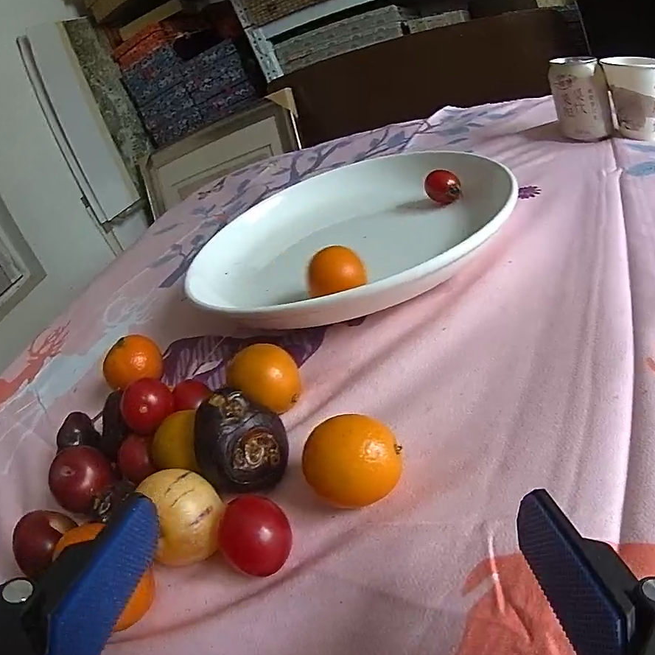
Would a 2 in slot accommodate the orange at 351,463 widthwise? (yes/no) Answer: Yes
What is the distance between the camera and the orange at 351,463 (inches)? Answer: 6.3 in
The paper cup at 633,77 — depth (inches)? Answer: 11.9 in
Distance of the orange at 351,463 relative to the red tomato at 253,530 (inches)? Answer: 1.7 in
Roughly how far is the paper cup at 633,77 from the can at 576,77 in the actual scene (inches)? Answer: 2.4 in
